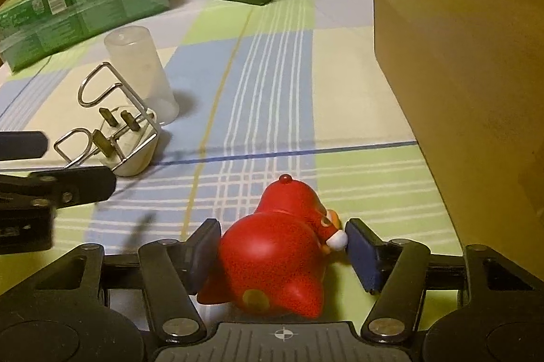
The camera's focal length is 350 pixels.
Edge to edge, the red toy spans 3.8 cm.
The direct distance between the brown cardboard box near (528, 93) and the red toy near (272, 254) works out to 9.7 cm.
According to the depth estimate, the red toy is 11.3 cm from the camera.
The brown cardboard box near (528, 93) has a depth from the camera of 8.7 cm.
